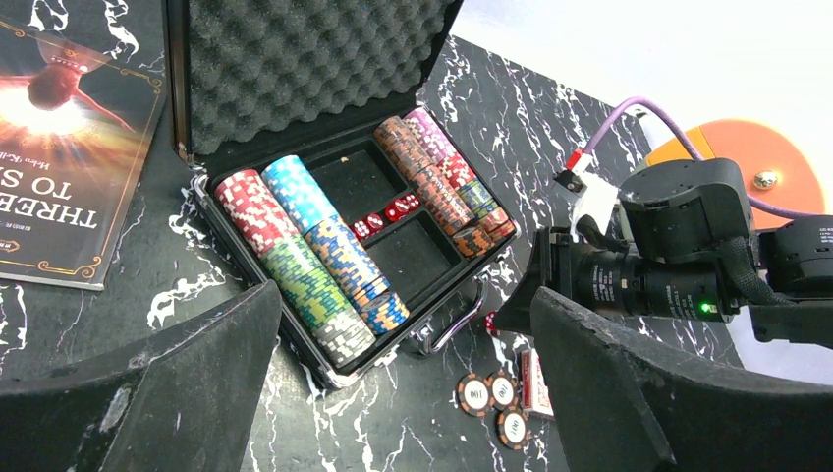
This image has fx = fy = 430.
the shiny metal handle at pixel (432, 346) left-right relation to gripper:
right
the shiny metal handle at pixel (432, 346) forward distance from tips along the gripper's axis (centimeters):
10.1
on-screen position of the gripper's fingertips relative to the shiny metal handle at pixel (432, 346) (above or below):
above
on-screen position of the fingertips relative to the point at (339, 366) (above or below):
above
